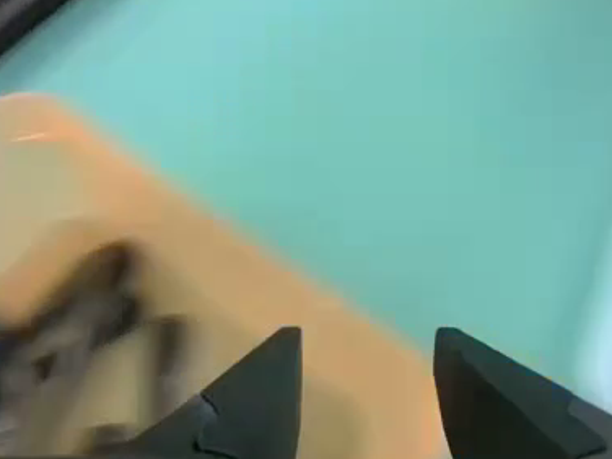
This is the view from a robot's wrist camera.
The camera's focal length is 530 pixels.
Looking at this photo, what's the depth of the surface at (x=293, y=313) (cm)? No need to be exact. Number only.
23

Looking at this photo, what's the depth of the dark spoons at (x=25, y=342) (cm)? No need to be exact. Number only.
21

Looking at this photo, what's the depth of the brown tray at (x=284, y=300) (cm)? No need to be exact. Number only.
23

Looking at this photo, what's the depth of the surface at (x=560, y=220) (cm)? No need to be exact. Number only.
26

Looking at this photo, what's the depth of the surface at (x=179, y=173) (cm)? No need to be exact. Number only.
25

